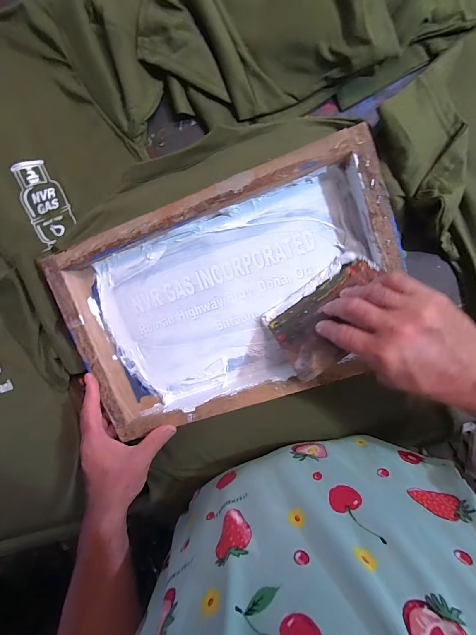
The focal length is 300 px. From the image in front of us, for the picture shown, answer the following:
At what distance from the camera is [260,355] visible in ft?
1.389

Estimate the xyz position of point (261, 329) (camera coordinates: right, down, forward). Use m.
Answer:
(0.033, 0.017, 0.417)

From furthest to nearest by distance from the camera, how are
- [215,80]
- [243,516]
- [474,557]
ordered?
[215,80] → [243,516] → [474,557]

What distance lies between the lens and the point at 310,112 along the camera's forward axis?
38.7cm

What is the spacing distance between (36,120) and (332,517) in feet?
2.048

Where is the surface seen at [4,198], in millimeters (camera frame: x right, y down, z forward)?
(-332, -169, 425)

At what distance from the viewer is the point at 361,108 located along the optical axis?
1.235 feet

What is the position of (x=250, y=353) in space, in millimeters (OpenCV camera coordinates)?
(18, 51, 423)

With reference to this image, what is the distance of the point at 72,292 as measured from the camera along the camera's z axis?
1.312ft

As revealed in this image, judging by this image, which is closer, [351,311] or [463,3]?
[351,311]

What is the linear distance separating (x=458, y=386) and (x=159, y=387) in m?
0.365

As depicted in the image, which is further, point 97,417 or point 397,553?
point 97,417

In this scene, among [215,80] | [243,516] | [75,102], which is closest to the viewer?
[243,516]

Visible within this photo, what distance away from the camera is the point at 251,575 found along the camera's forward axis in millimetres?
258

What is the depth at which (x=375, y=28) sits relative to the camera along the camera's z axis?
0.324 metres

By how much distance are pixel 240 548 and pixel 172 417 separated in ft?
0.583

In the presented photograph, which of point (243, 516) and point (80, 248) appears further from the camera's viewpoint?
point (80, 248)

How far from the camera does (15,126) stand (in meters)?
0.422

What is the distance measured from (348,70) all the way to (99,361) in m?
0.476

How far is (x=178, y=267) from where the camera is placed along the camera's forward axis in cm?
41.6

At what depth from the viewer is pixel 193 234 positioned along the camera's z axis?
40.5 cm

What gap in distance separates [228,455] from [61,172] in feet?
1.595

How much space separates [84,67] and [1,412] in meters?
0.522
